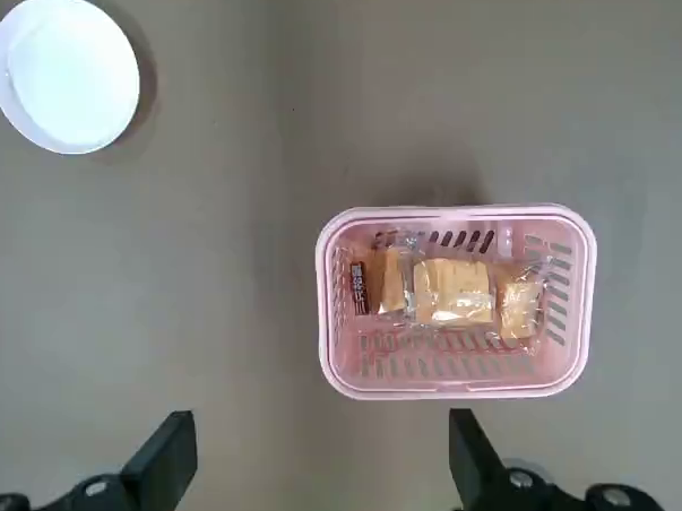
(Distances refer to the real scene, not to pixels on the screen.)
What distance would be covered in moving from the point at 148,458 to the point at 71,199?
0.579 metres

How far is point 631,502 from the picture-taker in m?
0.086

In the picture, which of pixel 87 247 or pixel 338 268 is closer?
pixel 338 268

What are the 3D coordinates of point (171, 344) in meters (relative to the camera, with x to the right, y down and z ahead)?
(-0.237, 0.125, 0.616)

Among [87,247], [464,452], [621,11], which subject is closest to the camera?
[464,452]

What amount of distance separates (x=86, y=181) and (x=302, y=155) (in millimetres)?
288

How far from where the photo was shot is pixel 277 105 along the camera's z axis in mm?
549

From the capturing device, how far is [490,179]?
0.553 m

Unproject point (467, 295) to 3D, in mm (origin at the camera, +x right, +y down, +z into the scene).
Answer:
(137, 44, 471)

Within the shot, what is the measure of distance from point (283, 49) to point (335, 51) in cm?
6.4

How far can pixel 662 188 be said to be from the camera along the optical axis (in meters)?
0.544

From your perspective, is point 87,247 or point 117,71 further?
point 87,247

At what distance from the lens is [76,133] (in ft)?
1.851

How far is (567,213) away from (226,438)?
541 mm

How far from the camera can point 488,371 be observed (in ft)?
1.596

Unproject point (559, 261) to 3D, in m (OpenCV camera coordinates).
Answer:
(0.232, 0.007, 0.459)

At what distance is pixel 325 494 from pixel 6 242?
0.573m

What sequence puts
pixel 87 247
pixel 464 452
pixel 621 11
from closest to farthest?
pixel 464 452
pixel 621 11
pixel 87 247

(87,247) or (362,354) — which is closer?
(362,354)

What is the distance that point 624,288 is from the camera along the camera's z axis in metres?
0.570

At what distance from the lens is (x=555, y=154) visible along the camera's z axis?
21.37 inches

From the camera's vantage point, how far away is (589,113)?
1.745 ft

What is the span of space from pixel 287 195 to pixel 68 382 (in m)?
0.422
